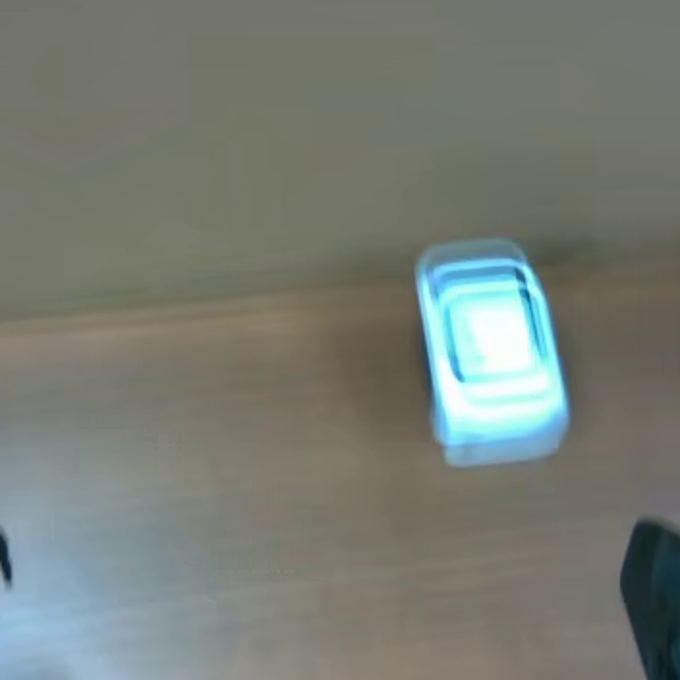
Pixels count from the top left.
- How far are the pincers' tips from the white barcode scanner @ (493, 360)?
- 0.381 metres
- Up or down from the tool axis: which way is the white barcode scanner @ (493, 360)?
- down
